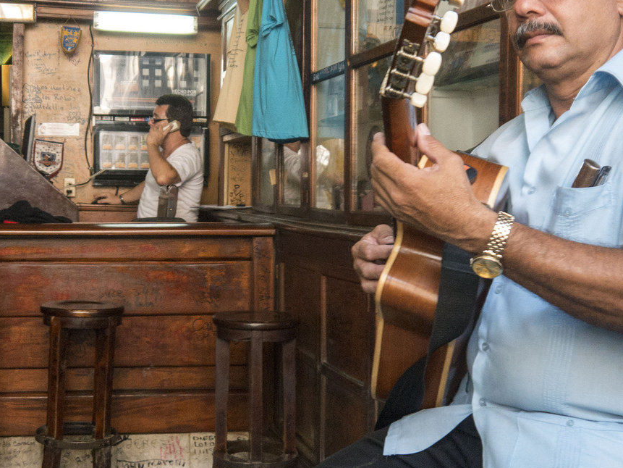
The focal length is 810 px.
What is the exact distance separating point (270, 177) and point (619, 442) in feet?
11.1

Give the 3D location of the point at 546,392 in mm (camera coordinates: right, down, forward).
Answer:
(372, 252, 1341)

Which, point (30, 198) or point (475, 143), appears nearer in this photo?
point (475, 143)

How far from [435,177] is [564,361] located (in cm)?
36

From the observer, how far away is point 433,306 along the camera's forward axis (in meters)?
1.55

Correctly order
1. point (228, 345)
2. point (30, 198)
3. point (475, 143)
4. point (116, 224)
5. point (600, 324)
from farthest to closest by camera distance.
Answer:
point (30, 198), point (116, 224), point (228, 345), point (475, 143), point (600, 324)

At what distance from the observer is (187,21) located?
6.14m

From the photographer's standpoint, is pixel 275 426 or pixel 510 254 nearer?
pixel 510 254

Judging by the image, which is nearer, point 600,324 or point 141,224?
point 600,324

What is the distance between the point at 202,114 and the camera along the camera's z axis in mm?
6295

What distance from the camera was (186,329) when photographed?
11.9 feet

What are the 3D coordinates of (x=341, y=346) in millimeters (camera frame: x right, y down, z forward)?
(109, 417, 3040)

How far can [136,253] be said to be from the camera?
356 cm

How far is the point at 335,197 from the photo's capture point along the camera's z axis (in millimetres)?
3420

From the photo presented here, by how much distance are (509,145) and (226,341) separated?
1.64 meters

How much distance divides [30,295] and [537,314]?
2.64 metres

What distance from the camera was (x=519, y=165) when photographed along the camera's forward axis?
5.35ft

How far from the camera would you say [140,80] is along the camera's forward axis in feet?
20.3

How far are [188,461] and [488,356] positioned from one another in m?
2.50

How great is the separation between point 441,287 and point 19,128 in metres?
5.12

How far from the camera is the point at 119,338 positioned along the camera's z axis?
3559 mm

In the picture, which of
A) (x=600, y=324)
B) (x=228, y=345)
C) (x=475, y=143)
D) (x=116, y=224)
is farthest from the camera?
(x=116, y=224)

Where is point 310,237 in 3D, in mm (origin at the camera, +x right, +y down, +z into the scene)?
(-6, 16, 3279)
